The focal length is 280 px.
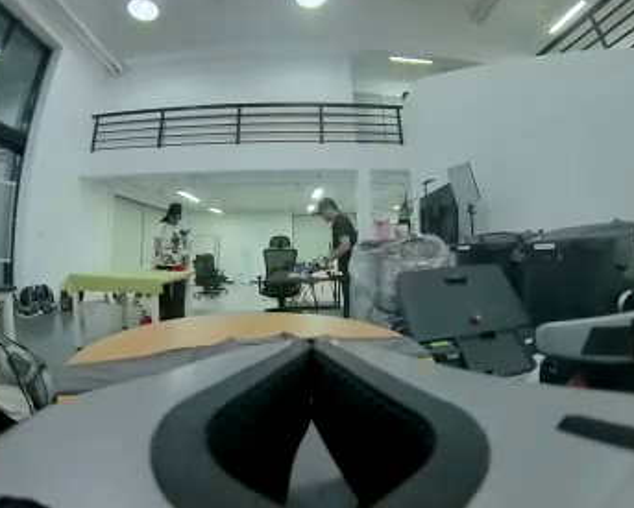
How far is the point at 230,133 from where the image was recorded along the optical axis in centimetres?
455.2

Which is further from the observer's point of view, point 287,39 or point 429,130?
point 287,39

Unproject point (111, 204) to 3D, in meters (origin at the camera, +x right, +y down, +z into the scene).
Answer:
(-4.569, -0.959, 5.287)

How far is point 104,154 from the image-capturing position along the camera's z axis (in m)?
4.28

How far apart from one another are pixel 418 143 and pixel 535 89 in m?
2.39

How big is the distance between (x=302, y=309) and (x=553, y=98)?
4.10m

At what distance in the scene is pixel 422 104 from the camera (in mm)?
3832

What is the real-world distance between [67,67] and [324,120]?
4.93m

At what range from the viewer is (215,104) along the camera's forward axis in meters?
4.48

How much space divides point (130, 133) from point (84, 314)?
133.07 inches

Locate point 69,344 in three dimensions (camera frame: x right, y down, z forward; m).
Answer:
(-2.573, 1.075, 2.367)

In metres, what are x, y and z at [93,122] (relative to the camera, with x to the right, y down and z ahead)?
(-4.539, -2.473, 4.261)

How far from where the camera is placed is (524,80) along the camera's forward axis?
190.2 cm

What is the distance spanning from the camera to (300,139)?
468.0 cm

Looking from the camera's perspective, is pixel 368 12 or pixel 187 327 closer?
pixel 187 327

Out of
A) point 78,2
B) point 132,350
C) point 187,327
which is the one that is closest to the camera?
point 132,350

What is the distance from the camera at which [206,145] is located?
14.506 ft

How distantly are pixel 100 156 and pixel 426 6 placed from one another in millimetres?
7108

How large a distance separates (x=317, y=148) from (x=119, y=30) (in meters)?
4.85

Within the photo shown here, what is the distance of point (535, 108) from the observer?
6.151 feet

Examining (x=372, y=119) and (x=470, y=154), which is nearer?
(x=470, y=154)

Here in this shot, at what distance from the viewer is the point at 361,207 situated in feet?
15.18

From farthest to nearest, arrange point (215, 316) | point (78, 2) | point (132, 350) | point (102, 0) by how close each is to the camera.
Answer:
point (102, 0), point (78, 2), point (215, 316), point (132, 350)
